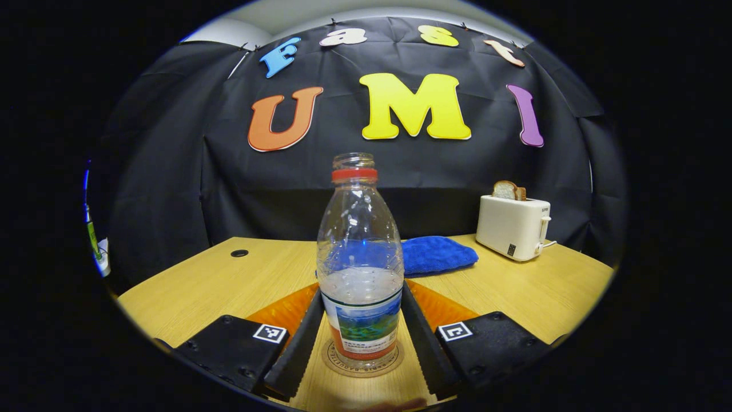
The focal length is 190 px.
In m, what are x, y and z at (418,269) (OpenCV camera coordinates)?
(0.097, 0.119, 0.303)

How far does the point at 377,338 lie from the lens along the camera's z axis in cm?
10.0

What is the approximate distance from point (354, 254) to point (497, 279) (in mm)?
312

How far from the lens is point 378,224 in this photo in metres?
0.10

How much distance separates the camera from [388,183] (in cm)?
47.6

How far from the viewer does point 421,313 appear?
8.6 centimetres

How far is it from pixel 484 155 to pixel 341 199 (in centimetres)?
54.1

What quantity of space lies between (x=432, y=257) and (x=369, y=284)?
0.27m

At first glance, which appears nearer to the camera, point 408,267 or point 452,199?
point 408,267

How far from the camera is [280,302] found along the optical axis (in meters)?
0.10

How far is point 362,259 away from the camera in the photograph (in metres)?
0.10

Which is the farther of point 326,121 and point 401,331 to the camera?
point 326,121

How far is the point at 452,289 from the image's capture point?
0.25 meters

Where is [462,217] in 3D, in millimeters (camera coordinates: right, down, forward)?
(295, 24, 495)

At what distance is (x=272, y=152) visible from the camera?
50.6 cm

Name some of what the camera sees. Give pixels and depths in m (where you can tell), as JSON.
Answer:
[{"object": "blue towel", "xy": [437, 254], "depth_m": 0.332}, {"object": "white toaster", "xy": [512, 226], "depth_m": 0.307}, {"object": "water bottle", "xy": [359, 269]}, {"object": "light wooden desk", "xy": [504, 297], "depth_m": 0.192}, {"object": "coaster", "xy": [363, 372]}]

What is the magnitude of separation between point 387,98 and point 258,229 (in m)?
0.64

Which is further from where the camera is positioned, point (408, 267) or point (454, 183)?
point (454, 183)
